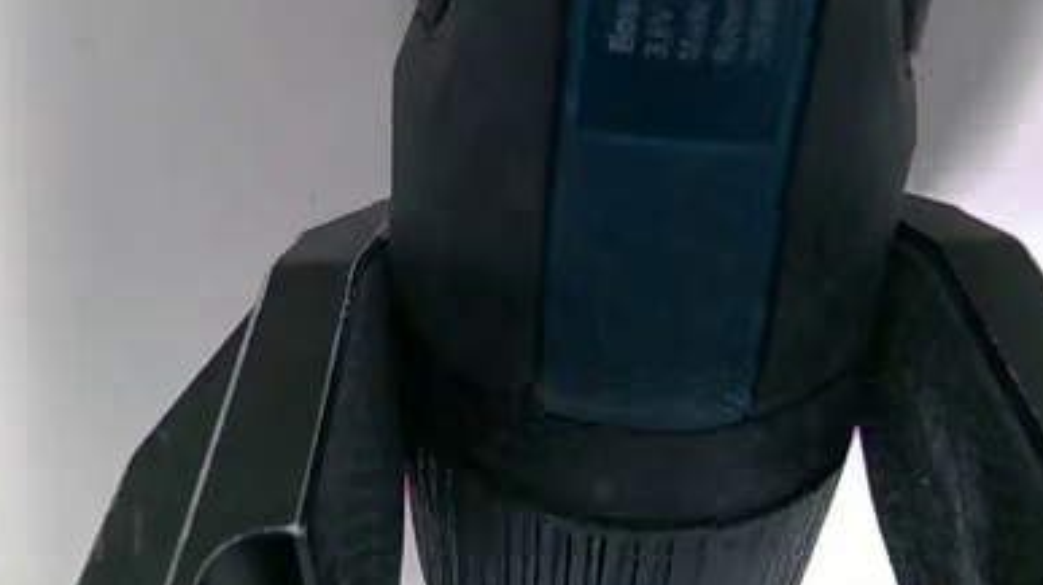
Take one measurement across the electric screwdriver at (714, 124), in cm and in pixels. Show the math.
Real size ≈ 3.6 cm
Edge pixels: (393, 102), (912, 138)
Apparent size = √((912 − 393)² + (138 − 102)²) = 520 px
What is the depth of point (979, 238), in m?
0.08
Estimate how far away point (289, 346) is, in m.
0.07
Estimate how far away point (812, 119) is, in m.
0.07
